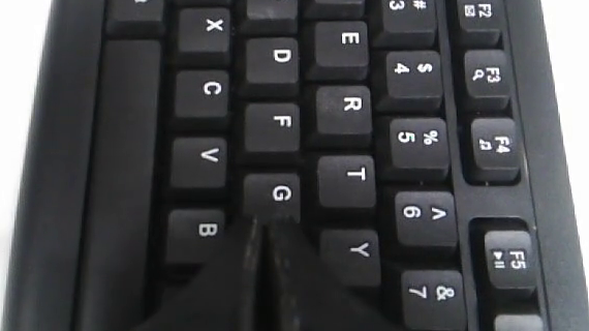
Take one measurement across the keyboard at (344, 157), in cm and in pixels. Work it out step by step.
Actual span: about 14.3 cm
Opposite edges: (27, 157), (564, 157)
Span in pixels = 564 - 27 = 537 px
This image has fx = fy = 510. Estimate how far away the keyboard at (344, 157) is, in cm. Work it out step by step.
Distance = focal length * actual span / span in pixels = 510 * 14.3 / 537 = 13.6 cm
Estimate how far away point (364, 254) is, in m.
0.124
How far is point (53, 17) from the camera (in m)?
0.152
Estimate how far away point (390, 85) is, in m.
0.135
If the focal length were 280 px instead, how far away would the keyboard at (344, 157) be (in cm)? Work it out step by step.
Distance = focal length * actual span / span in pixels = 280 * 14.3 / 537 = 7.5 cm
